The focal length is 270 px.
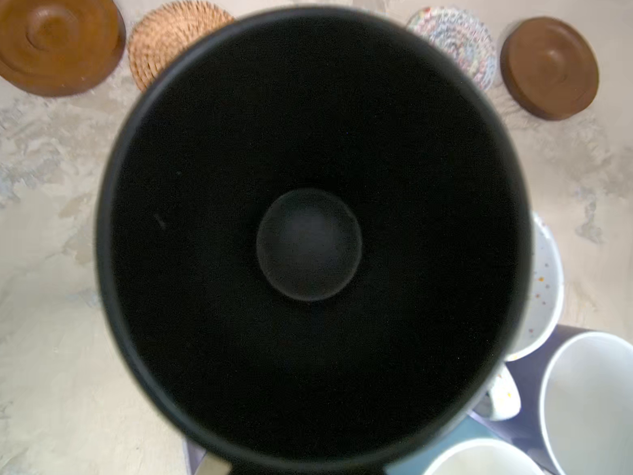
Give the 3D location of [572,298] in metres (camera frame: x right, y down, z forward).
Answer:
(0.250, 0.055, 0.274)

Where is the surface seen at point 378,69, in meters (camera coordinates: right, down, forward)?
(0.015, -0.038, 0.066)

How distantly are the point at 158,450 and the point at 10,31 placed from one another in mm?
337

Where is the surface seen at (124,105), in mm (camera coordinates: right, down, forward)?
(-167, -108, 230)

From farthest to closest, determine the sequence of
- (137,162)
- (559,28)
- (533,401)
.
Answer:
(559,28)
(533,401)
(137,162)

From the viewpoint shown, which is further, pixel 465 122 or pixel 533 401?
pixel 533 401

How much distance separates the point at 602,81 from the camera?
0.316m

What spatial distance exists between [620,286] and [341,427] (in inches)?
14.70

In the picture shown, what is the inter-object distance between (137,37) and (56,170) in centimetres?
12.9

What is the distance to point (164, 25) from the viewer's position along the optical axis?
0.240 meters

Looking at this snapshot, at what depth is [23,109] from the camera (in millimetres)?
217

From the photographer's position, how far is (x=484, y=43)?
0.948 feet

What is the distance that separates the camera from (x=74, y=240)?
0.692 feet

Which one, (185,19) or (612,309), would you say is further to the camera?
(612,309)

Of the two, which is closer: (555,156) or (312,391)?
(312,391)

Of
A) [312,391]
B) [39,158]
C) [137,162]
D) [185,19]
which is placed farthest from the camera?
[185,19]

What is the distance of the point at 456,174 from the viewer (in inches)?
2.77

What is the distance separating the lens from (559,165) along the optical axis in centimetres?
29.2

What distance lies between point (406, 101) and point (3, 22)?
1.128 ft

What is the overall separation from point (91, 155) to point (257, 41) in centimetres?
24.0

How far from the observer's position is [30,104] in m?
0.218

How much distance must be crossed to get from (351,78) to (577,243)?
334 mm

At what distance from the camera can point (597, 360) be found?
18.8 cm
